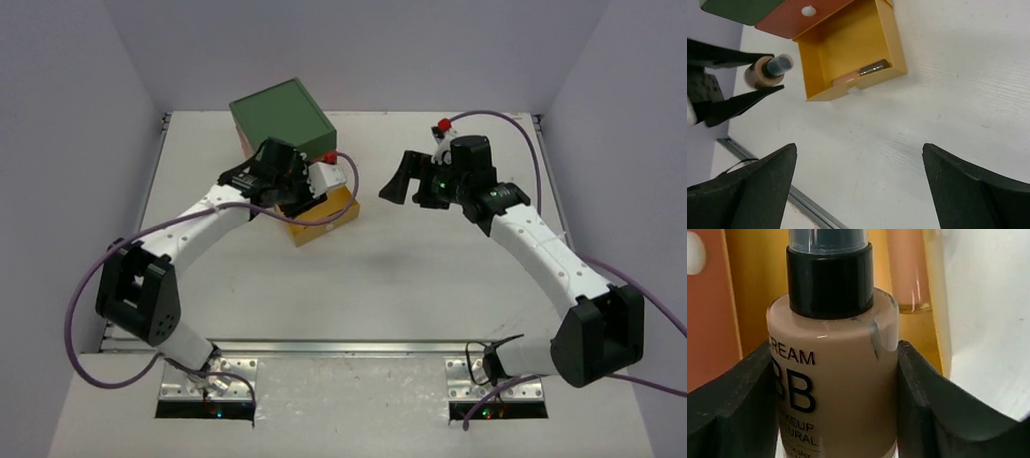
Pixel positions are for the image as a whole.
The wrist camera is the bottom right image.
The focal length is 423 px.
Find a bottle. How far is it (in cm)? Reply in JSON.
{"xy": [831, 406], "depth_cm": 10.9}
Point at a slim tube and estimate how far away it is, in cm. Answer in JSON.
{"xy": [907, 254], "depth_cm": 25.8}
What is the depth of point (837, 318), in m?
0.105
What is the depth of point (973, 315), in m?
0.280
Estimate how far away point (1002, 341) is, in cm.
27.7
